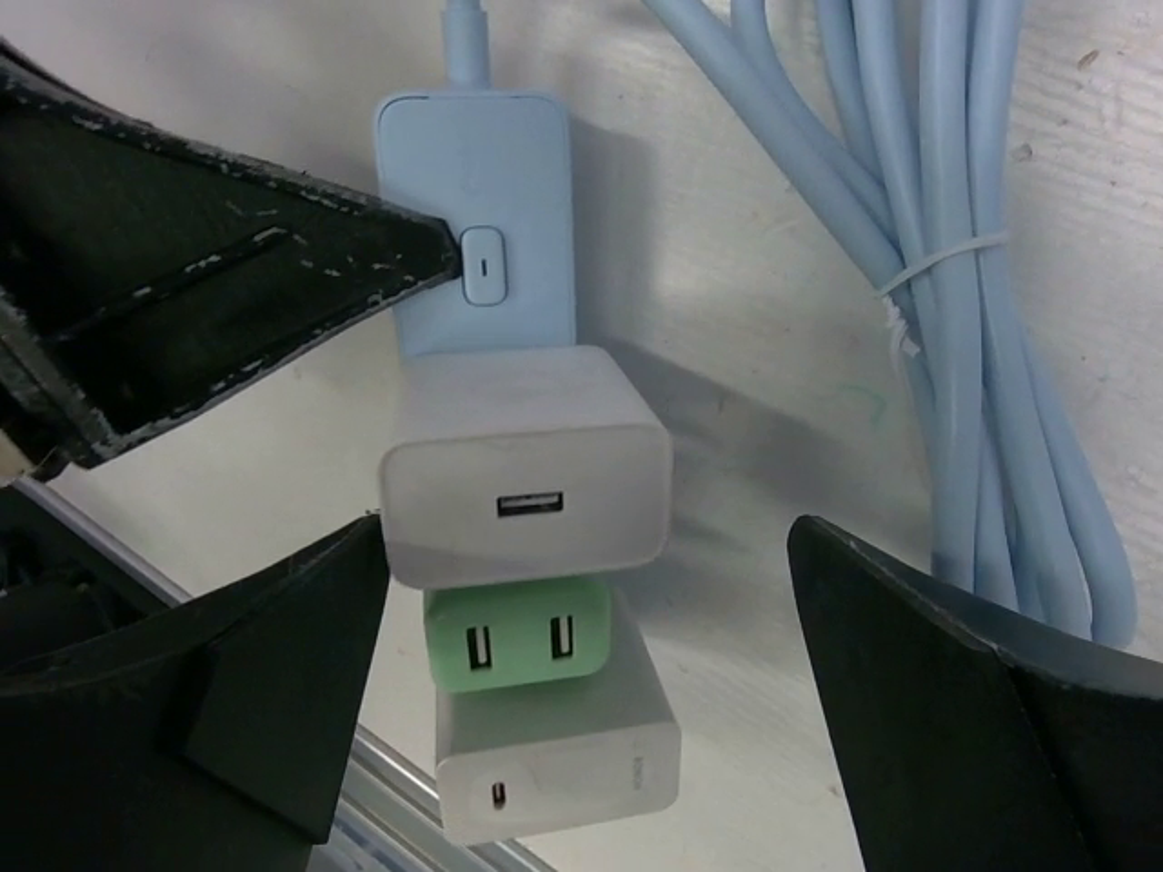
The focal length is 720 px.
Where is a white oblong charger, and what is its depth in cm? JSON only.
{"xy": [555, 763], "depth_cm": 15.6}
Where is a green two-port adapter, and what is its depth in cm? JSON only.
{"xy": [518, 645], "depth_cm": 15.6}
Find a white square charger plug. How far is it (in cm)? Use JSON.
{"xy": [527, 487], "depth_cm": 13.1}
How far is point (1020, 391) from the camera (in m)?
0.131
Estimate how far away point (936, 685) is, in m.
0.085
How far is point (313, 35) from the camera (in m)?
0.213
